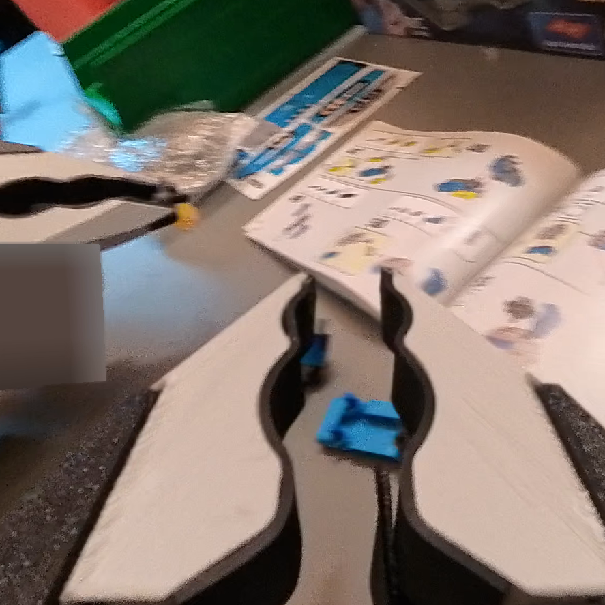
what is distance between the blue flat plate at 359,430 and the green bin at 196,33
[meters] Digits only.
0.417
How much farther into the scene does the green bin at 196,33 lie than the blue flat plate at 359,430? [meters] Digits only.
0.278
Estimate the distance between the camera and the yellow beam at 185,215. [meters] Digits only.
0.293
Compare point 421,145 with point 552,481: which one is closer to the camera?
point 552,481
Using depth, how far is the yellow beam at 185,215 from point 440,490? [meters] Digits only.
0.243
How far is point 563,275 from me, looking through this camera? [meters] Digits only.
0.221
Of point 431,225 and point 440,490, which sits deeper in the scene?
point 431,225
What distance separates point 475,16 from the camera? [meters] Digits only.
0.403
